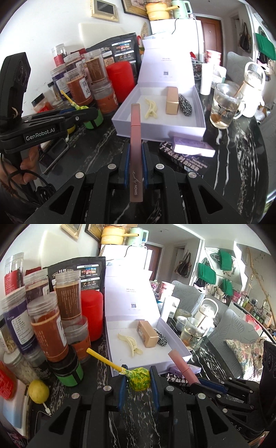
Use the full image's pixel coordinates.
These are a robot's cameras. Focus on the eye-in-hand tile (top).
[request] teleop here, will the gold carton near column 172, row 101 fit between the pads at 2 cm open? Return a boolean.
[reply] false
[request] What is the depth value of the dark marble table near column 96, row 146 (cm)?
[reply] 27.3
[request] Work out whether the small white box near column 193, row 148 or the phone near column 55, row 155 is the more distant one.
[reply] phone
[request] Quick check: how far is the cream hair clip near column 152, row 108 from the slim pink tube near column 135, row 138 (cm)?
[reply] 20.7
